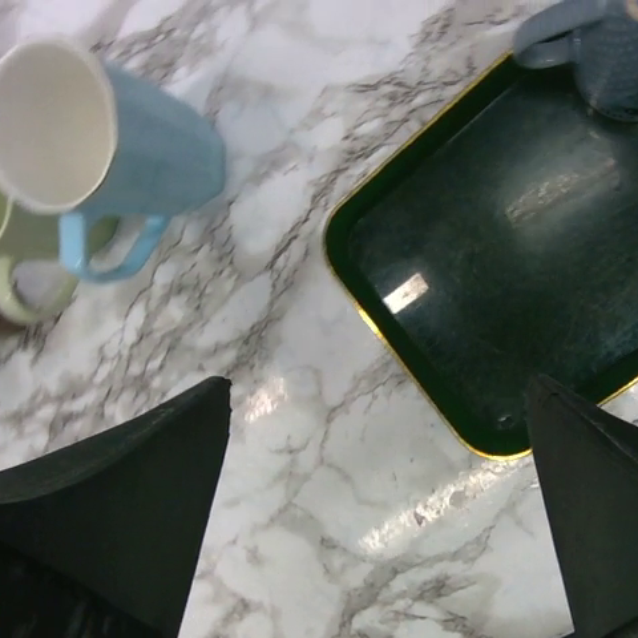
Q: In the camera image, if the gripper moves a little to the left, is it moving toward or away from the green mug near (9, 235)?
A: toward
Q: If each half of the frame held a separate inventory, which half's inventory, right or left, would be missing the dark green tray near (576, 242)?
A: left
